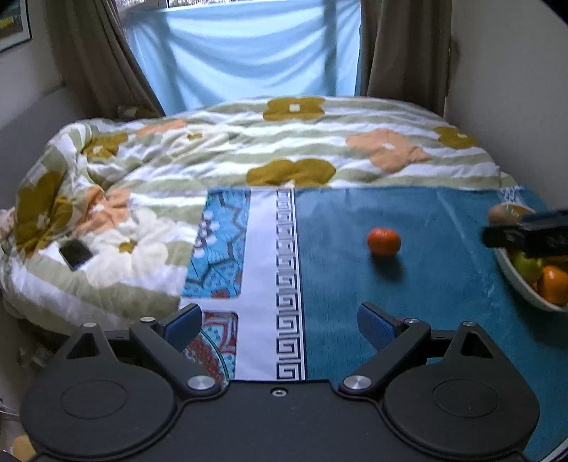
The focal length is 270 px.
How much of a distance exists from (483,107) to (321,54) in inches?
36.48

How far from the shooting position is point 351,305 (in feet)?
0.842

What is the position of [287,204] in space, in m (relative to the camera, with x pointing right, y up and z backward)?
(0.010, 0.058, -0.364)

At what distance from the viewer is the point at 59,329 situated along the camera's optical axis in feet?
1.675

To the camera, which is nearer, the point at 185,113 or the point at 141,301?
the point at 141,301

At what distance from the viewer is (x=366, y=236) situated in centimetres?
31.7

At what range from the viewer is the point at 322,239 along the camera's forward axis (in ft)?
1.041

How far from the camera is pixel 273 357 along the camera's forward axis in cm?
22.6

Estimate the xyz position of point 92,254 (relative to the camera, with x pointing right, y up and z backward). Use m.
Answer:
(-0.503, -0.022, -0.583)

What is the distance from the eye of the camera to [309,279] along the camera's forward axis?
28.2 centimetres

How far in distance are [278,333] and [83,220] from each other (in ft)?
2.562

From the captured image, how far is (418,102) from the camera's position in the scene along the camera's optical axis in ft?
4.024

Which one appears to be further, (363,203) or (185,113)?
(185,113)

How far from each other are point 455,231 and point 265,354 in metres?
0.299

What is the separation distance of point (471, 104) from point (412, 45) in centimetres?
44.7

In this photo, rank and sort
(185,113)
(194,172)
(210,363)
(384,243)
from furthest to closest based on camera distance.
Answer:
(185,113), (194,172), (384,243), (210,363)

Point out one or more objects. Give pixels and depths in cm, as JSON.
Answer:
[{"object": "teal cloth", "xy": [408, 284], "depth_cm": 26.7}]

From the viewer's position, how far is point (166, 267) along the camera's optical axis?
53.3 cm
